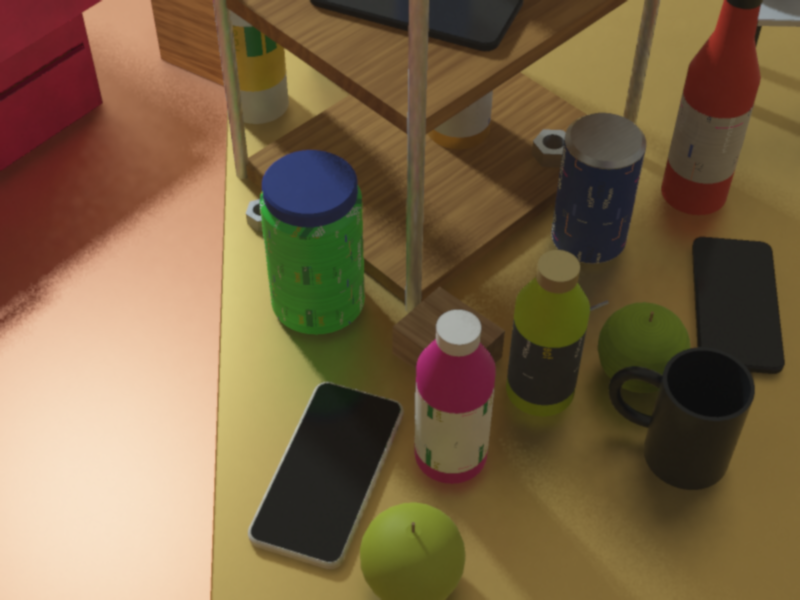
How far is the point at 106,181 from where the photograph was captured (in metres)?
2.036

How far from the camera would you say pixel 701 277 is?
3.521 ft

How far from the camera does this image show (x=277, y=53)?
1.161 m

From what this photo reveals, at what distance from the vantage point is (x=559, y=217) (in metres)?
1.074

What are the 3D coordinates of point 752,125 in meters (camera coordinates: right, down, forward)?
(0.339, -0.168, 1.210)

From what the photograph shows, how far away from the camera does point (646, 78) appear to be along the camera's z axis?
125.4 centimetres

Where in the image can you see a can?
(597, 186)

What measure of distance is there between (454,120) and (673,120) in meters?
0.228

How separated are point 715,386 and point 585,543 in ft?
0.504

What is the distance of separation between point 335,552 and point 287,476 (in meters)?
0.074

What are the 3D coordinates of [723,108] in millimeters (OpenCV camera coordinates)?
(266, -158, 1036)

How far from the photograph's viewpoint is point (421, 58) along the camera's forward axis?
849 millimetres

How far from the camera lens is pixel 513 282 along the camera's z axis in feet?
3.542

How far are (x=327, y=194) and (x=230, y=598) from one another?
0.303 meters

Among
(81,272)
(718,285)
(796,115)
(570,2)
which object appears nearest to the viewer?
(570,2)

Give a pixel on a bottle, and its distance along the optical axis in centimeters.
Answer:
(548,337), 91.4 centimeters

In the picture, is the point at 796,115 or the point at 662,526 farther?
the point at 796,115

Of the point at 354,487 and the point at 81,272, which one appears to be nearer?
the point at 354,487

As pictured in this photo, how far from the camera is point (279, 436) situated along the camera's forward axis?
3.204ft
